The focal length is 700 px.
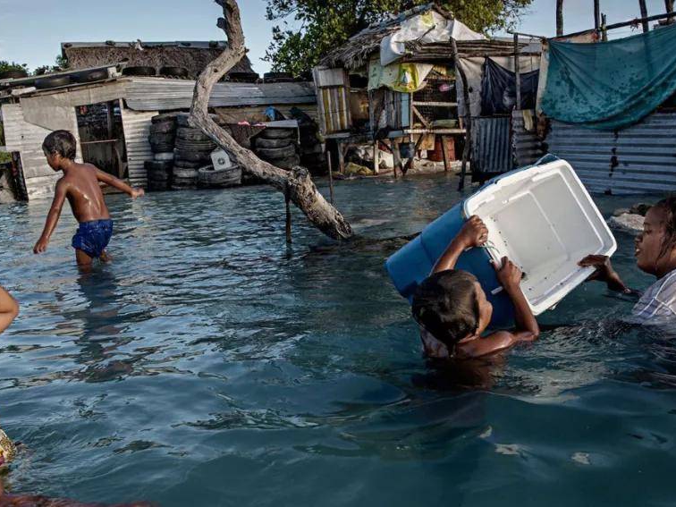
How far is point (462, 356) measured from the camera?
3.76 meters

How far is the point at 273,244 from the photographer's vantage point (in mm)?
9423

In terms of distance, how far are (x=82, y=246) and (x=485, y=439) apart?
5988mm

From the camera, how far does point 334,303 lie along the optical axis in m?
5.99

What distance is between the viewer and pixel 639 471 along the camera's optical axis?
2724 millimetres

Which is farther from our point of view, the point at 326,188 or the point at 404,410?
the point at 326,188

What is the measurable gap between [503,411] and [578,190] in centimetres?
197

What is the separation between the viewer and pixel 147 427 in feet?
11.4

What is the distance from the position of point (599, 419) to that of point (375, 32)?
59.2ft

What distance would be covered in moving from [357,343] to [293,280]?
7.68ft

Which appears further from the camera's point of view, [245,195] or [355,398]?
[245,195]

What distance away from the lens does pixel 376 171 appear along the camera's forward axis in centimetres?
2224

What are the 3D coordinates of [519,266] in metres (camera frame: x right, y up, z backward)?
(1.21, -0.08, -4.78)

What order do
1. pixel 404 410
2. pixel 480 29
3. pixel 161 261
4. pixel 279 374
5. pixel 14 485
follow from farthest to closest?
pixel 480 29 → pixel 161 261 → pixel 279 374 → pixel 404 410 → pixel 14 485

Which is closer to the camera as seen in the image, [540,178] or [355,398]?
[355,398]

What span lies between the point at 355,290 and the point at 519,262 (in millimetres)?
1978

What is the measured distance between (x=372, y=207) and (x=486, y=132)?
3.46 metres

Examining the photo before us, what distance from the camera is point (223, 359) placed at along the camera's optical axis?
14.9 ft

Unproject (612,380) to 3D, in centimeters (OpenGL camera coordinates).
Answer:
(141, -66, -373)

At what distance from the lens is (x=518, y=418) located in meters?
3.30

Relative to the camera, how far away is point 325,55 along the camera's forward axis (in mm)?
23620

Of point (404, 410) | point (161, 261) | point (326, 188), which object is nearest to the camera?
point (404, 410)

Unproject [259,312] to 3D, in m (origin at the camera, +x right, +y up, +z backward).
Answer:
(-0.65, -0.49, -5.79)
